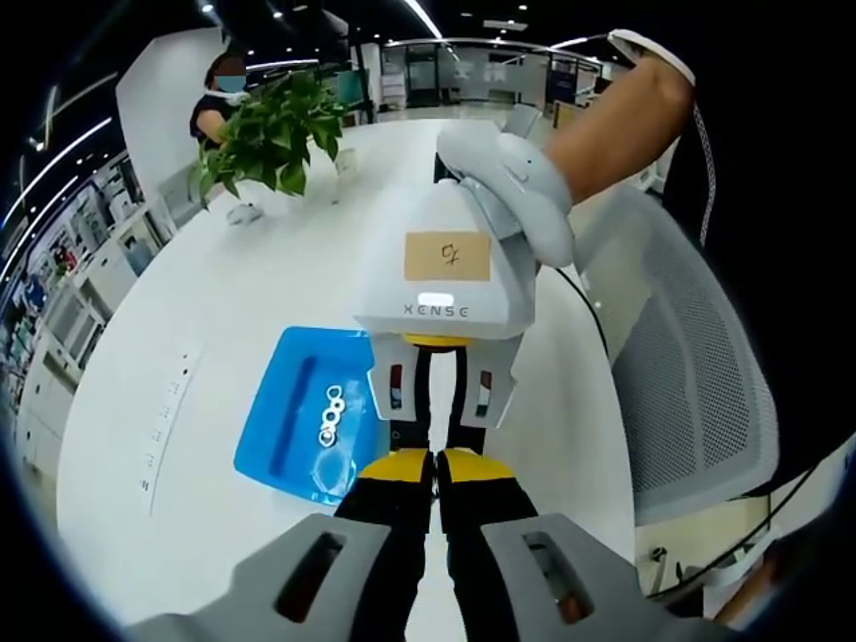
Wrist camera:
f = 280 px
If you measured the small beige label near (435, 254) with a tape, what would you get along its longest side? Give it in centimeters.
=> 2.5 centimeters.
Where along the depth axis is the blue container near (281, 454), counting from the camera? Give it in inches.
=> 9.4 inches.
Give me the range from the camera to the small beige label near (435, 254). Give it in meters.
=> 0.082 meters.
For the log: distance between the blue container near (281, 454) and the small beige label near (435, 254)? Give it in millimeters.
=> 273 millimeters.
